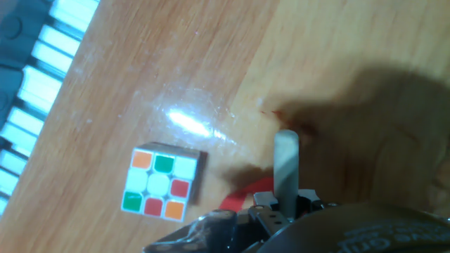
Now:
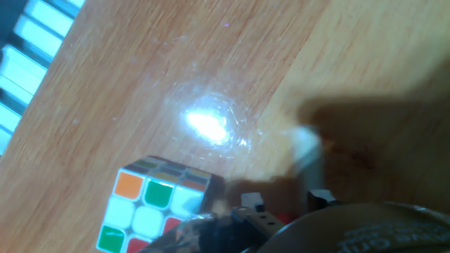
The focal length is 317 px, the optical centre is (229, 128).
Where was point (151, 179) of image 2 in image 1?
[157, 154]
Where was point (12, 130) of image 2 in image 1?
[37, 133]
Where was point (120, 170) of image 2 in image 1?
[134, 149]
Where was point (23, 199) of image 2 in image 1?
[51, 187]
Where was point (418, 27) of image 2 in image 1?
[339, 28]
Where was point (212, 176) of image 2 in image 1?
[200, 152]
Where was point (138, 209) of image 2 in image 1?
[150, 176]
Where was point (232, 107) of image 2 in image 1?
[210, 99]
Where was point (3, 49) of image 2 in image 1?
[24, 69]
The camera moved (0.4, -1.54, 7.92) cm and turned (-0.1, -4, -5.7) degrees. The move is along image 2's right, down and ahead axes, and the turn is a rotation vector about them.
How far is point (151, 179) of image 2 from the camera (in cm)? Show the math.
Match in image 1: (157, 154)
Lens distortion: small
With the camera's turn undone = (157, 154) rotated by (0.1, 4, 5.7) degrees = (178, 147)
Parallax in y = 147 − 179 = -32 px
Pixels from centre = 147 − 128 = 19 px
Depth = (focal length × move down − pixels from centre × move ahead) ÷ parallax = (317 × (-1.54) − 19 × 7.92) ÷ (-32) = (-488.18 − 150.48) ÷ (-32) = -638.66 ÷ (-32) = 20.0 cm
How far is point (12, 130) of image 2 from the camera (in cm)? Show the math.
Match in image 1: (37, 133)
Lens distortion: small
With the camera's turn undone = (37, 133) rotated by (0.1, 4, 5.7) degrees = (66, 115)
Parallax in x = 66 − 12 = 54 px
Pixels from centre = 66 − 229 = -163 px
Depth = (focal length × move right − pixels from centre × move ahead) ÷ parallax = (317 × 0.4 − (-163) × 7.92) ÷ 54 = (126.8 − (-1290.96)) ÷ 54 = 1417.76 ÷ 54 = 26.3 cm
